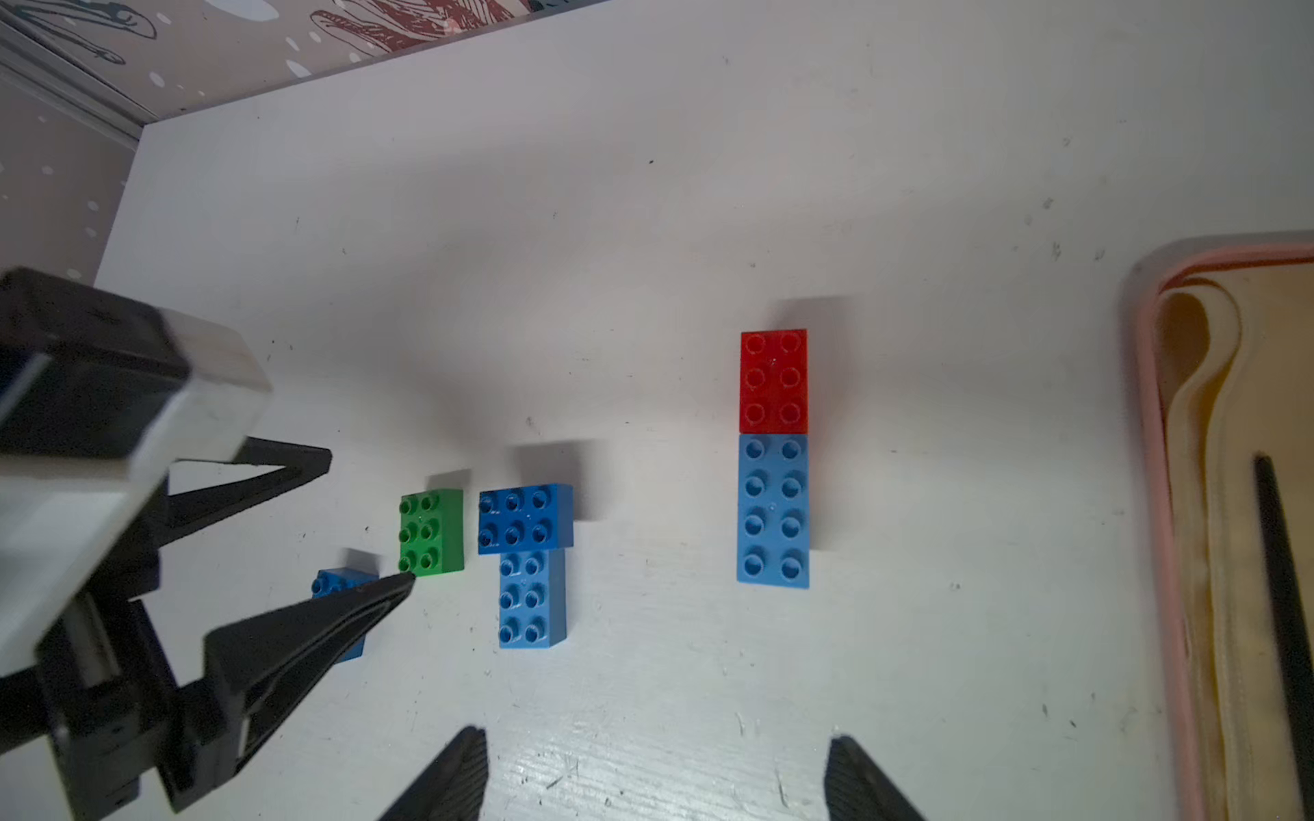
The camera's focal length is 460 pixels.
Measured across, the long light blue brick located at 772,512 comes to 0.031 meters.
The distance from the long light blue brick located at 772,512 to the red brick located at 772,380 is 0.057 meters.
